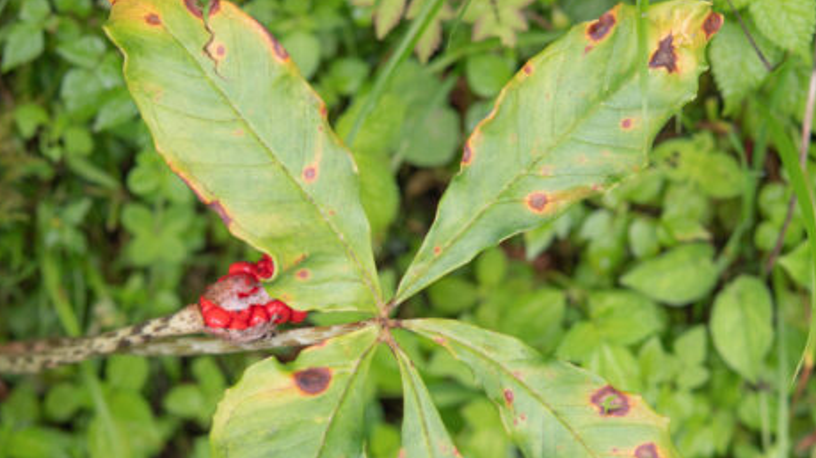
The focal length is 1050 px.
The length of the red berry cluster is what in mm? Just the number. 35
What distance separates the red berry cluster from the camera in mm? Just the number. 348
